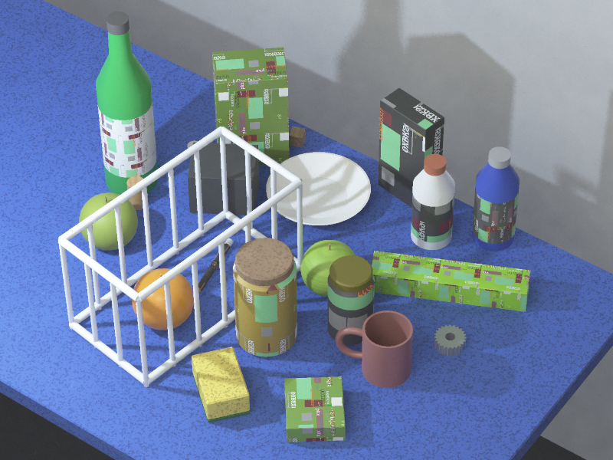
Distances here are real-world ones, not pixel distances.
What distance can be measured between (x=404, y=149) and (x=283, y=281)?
33.0 cm

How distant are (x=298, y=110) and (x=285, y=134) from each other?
60.8cm

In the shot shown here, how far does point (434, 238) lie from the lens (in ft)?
9.717

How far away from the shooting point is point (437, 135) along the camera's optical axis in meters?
2.940

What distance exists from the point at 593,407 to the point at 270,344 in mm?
1023

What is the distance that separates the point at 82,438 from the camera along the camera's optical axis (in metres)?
2.777

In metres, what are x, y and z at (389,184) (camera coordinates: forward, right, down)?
(3.047, 0.119, -0.065)

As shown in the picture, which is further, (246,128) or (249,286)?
(246,128)

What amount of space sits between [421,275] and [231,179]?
30.6 cm

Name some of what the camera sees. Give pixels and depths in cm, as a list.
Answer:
- box (450, 280): 288.8 cm
- plate (323, 188): 306.0 cm

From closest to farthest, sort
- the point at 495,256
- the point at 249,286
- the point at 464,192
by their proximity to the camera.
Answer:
the point at 249,286
the point at 495,256
the point at 464,192

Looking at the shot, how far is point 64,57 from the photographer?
10.727 ft

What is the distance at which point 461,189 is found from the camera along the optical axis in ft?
11.586

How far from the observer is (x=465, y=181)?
351.2cm

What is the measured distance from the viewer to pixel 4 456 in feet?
12.427

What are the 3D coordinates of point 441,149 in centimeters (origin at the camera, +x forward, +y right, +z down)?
(296.9, 18.8, -11.3)

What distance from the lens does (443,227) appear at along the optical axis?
2951 mm

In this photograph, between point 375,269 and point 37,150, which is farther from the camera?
point 37,150
